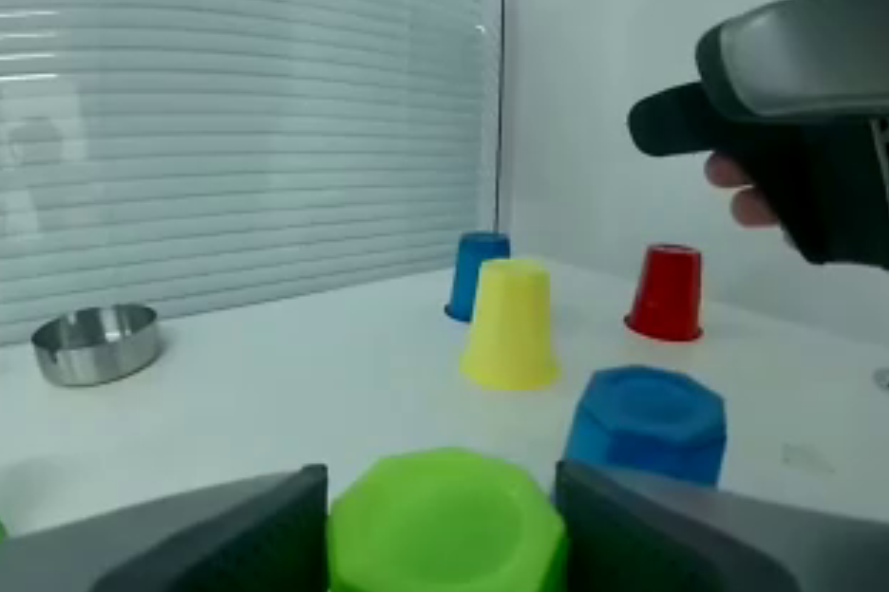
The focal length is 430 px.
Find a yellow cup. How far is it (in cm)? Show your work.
Position in the image: (508, 351)
Edge pixels: (471, 324), (548, 324)
Apparent size = 548 - 471 = 77 px
Physical size: about 5.2 cm
Depth = focal length * physical size / apparent size = 430 * 5.2 / 77 = 29.0 cm
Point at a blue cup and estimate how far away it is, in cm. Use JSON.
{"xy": [477, 246], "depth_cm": 38.8}
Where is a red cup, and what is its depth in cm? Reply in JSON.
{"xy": [668, 305], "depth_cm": 35.0}
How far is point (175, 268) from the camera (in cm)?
43.0
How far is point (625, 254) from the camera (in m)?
0.568
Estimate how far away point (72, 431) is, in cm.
19.9
